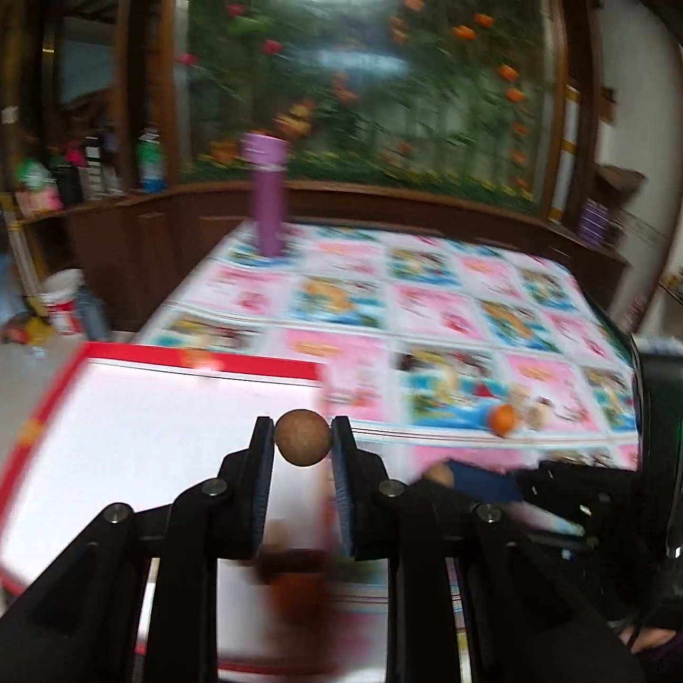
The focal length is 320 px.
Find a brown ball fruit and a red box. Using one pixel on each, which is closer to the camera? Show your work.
Brown ball fruit: at (303, 437), depth ≈ 10.6 cm
Red box: at (198, 362), depth ≈ 29.9 cm
Depths: 10.6 < 29.9
Closer to the camera: brown ball fruit
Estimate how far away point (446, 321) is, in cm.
41.6
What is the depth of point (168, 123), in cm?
108.4
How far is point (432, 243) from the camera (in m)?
0.616
